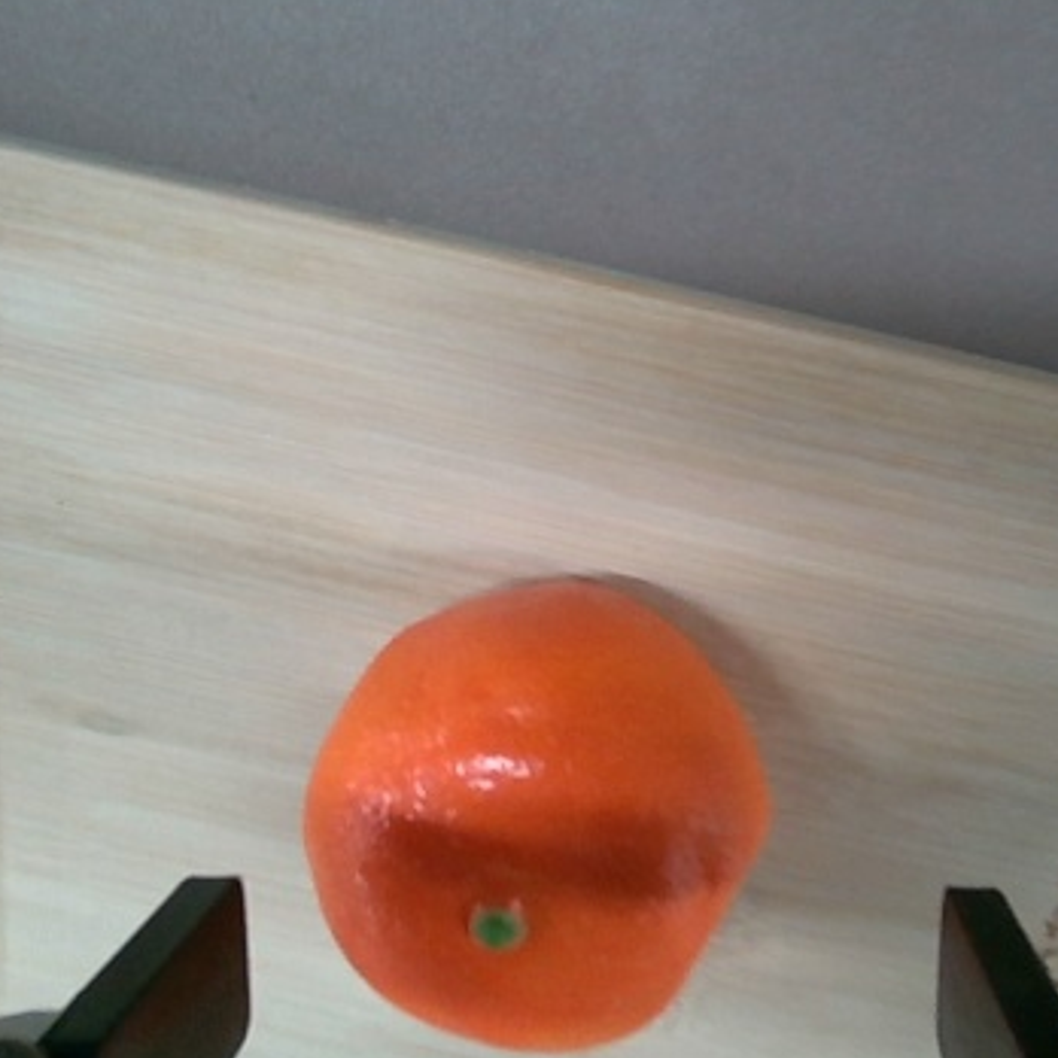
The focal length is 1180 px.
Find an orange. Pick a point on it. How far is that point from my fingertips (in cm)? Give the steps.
Where the fingertips would meet: pixel (595, 951), depth ≈ 16.4 cm
Orange: pixel (533, 825), depth ≈ 17.1 cm
Forward = object depth − fingertip depth = 17.1 − 16.4 = 0.7 cm
Right of the fingertips ≈ -0.9 cm
Down from the fingertips ≈ -1.6 cm
Straight-line distance = √(forward² + right² + down²) = √(0.7² + (-0.9)² + (-1.6)²) = 2.0 cm
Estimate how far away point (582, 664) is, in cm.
18.1
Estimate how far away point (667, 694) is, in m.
0.183
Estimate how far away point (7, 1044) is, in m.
0.113
